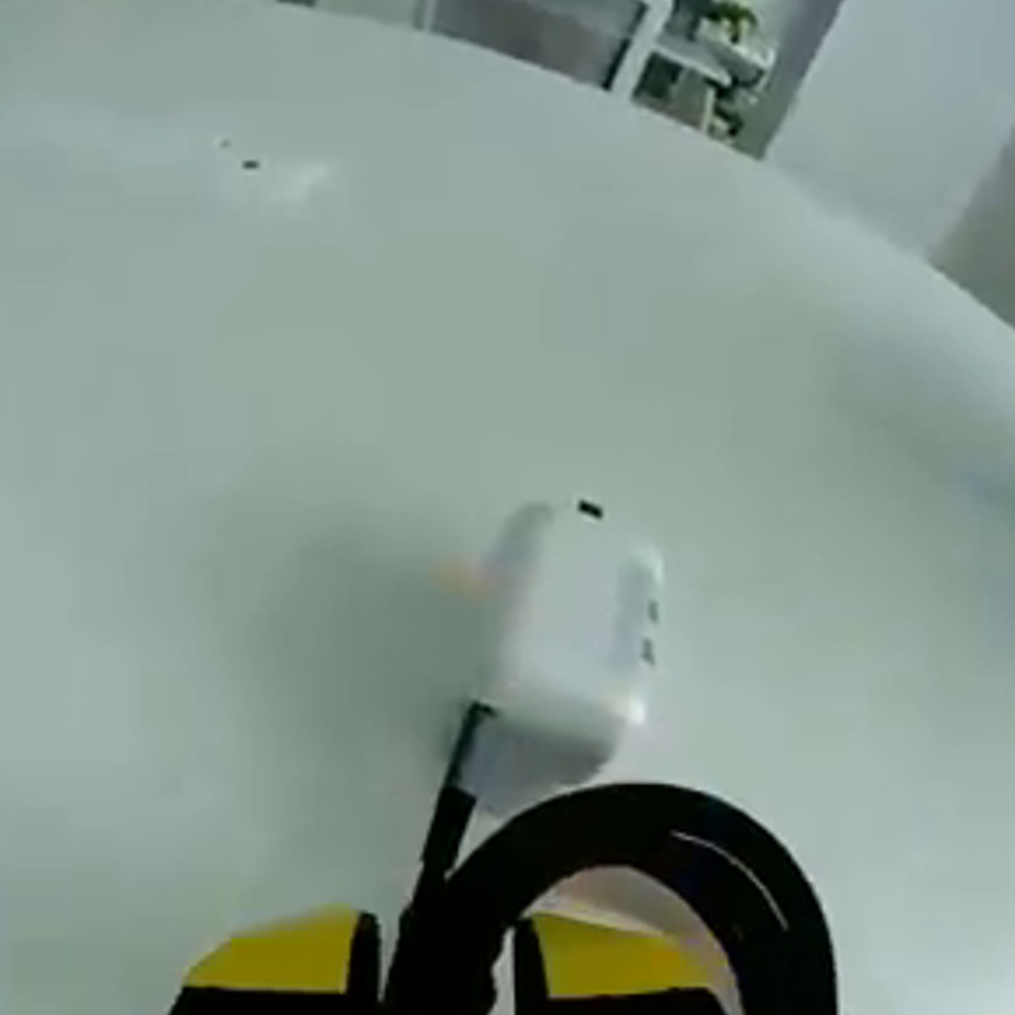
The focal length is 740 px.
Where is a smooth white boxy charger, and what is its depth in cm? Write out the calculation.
Location: (575, 586)
Opposite edges: (488, 648), (651, 671)
Size in the image = √((651 - 488)² + (671 - 648)²) = 165 px
Real size ≈ 3.2 cm
Distance = focal length × real size / size in the image = 740 × 3.2 / 165 = 14.4 cm
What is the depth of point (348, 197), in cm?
31.7
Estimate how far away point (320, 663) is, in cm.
17.1
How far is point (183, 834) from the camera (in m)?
0.137
